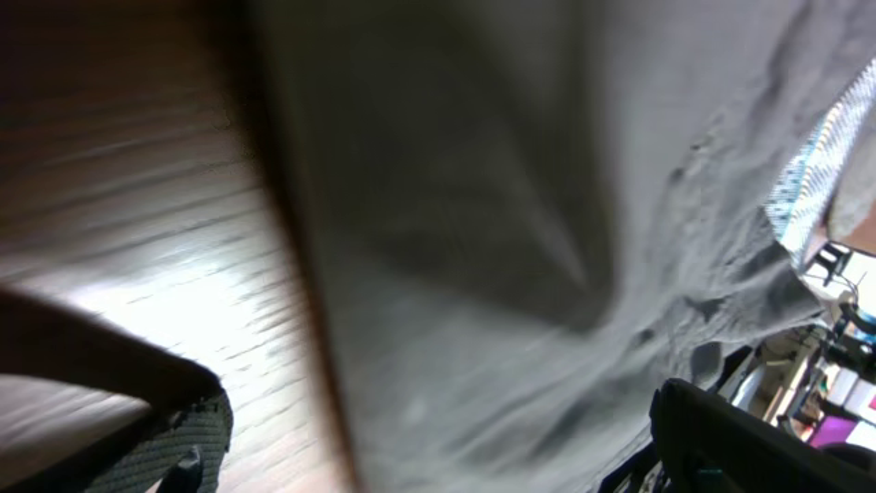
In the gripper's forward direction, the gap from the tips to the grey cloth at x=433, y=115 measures 3 centimeters.
